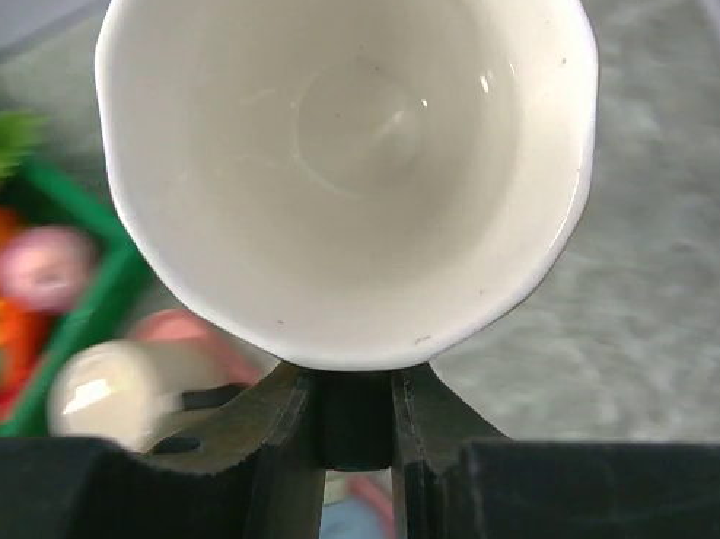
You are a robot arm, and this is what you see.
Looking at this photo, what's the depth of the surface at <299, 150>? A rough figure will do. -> Roughly 13 centimetres
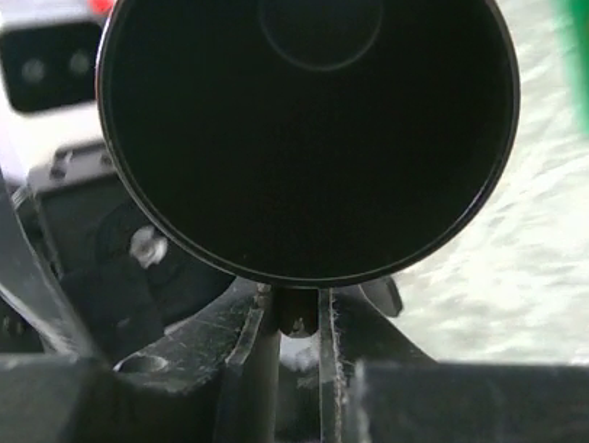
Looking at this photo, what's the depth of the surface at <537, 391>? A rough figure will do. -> Roughly 3 centimetres
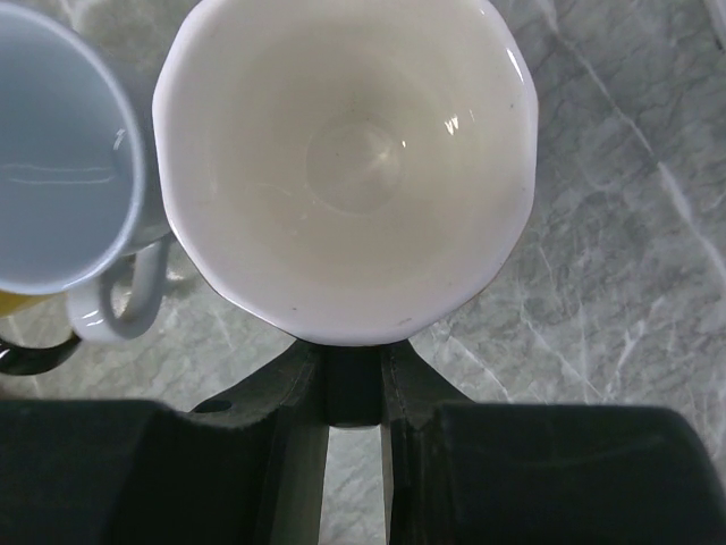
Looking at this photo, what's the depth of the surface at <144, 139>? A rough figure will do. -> Roughly 13 centimetres
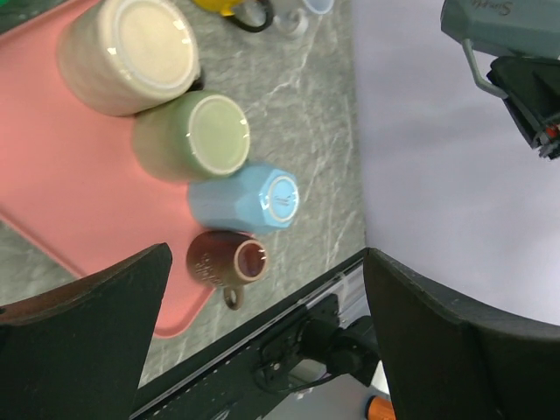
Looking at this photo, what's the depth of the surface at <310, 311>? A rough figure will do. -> Roughly 58 centimetres
